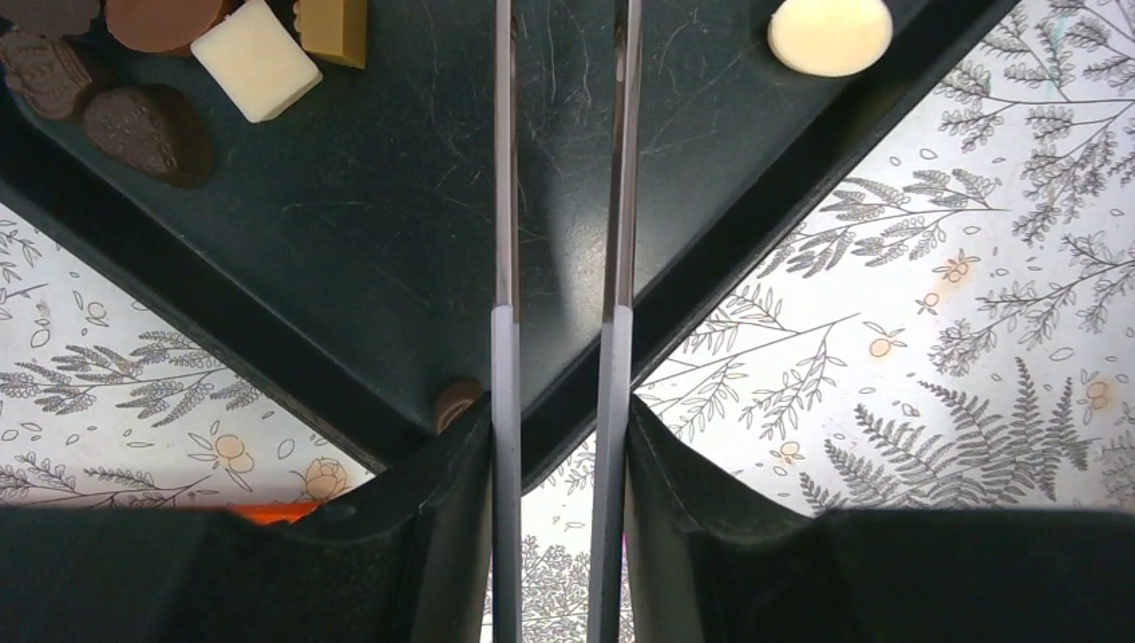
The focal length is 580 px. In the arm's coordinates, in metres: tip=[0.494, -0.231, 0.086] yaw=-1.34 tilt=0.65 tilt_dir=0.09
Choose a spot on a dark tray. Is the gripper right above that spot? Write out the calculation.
Dark tray: at (313, 264)
Where the gripper would land: (544, 331)
Gap right in the picture ~ -0.084 m
Gap up in the picture ~ 0.027 m
Picture right, in the arm's axes = (cos(yaw), sin(yaw)) = (cos(-1.34), sin(-1.34)) = (0.229, -0.973)
Picture up, in the arm's axes = (-sin(yaw), cos(yaw)) = (0.973, 0.229)
Move = gap right * picture right + gap up * picture up = -0.084 * (0.229, -0.973) + 0.027 * (0.973, 0.229) = (0.007, 0.088) m
Goal = tip + move = (0.494, -0.231) + (0.007, 0.088) = (0.501, -0.143) m
Length of the move = sqrt(0.007**2 + 0.088**2) = 0.088 m
Lined up (within 0.02 m)? 0.088 >= 0.02, so no
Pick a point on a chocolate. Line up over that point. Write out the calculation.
Chocolate: at (143, 126)
Where the gripper would land: (544, 331)
Gap right in the picture ~ -0.126 m
Gap up in the picture ~ 0.073 m
Picture right, in the arm's axes = (cos(yaw), sin(yaw)) = (cos(-1.34), sin(-1.34)) = (0.229, -0.973)
Picture up, in the arm's axes = (-sin(yaw), cos(yaw)) = (0.973, 0.229)
Move = gap right * picture right + gap up * picture up = -0.126 * (0.229, -0.973) + 0.073 * (0.973, 0.229) = (0.042, 0.139) m
Goal = tip + move = (0.494, -0.231) + (0.042, 0.139) = (0.536, -0.092) m
Length of the move = sqrt(0.042**2 + 0.139**2) = 0.145 m
Lined up before moving (within 0.02 m)? 0.145 >= 0.02, so no
